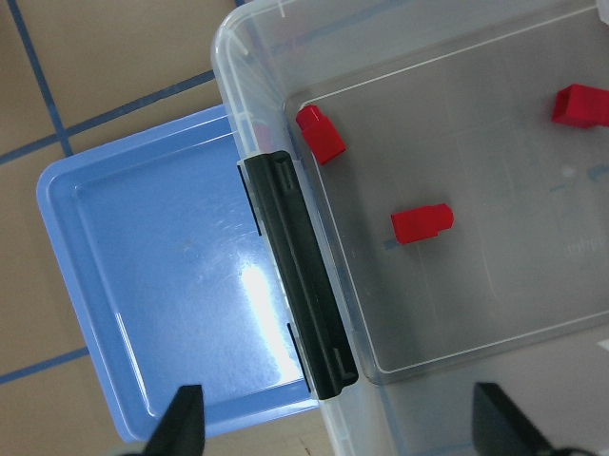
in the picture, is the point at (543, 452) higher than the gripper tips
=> no
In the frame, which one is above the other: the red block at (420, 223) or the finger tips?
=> the red block at (420, 223)
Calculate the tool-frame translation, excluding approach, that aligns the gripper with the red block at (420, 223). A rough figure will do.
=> right 10 cm / up 3 cm
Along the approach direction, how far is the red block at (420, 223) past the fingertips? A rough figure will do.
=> about 28 cm
